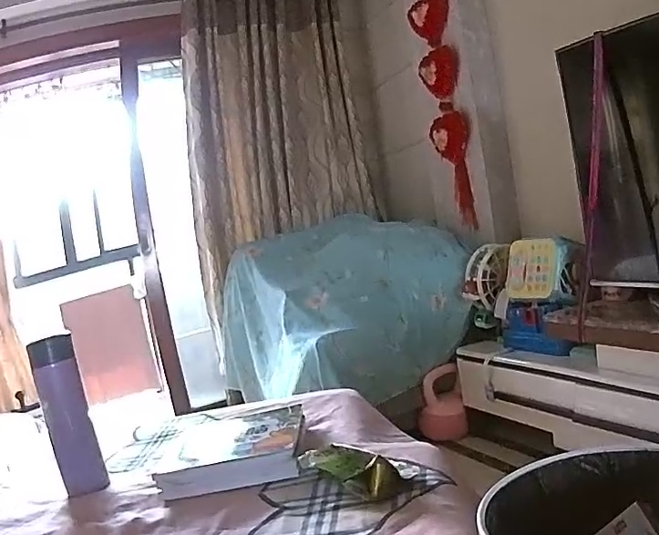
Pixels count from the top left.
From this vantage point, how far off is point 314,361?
Around 1.75 m.

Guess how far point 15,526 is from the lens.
Around 0.53 m.

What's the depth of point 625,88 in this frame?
Around 1.28 m.

